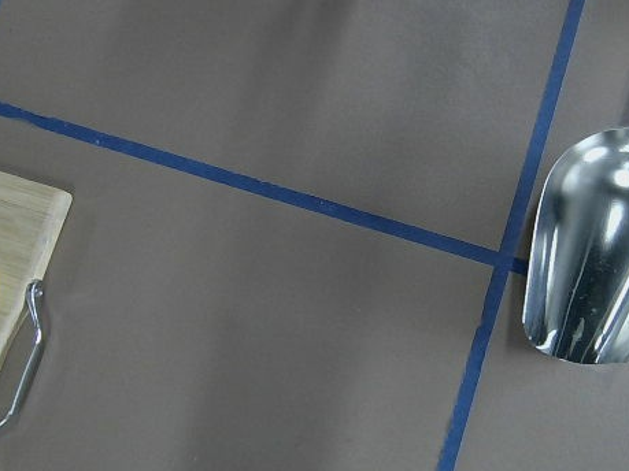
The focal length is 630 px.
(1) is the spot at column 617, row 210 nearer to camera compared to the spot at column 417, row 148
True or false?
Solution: true
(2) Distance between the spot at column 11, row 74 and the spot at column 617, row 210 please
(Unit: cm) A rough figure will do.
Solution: 41
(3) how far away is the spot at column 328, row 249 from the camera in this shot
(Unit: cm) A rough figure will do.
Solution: 42
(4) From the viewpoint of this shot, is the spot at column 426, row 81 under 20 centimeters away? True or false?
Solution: false
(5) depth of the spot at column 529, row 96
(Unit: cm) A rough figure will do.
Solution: 42
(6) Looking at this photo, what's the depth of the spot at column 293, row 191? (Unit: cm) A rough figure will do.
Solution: 43
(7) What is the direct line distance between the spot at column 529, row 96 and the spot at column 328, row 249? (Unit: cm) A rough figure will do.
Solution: 17
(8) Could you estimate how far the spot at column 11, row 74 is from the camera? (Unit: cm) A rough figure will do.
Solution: 45
